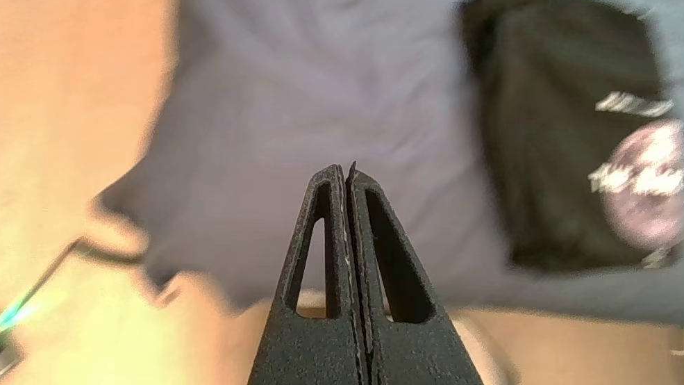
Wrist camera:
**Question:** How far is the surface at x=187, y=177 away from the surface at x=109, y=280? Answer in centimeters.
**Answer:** About 56.3 cm.

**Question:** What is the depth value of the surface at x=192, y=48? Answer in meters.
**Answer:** The depth is 0.451 m.

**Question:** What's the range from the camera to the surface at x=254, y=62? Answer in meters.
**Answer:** I'd estimate 0.434 m.

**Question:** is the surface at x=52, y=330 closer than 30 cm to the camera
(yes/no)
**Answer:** no

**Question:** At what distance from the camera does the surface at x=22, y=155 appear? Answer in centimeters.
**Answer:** Roughly 83.5 cm from the viewpoint.

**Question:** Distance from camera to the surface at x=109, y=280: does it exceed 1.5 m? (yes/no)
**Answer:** no

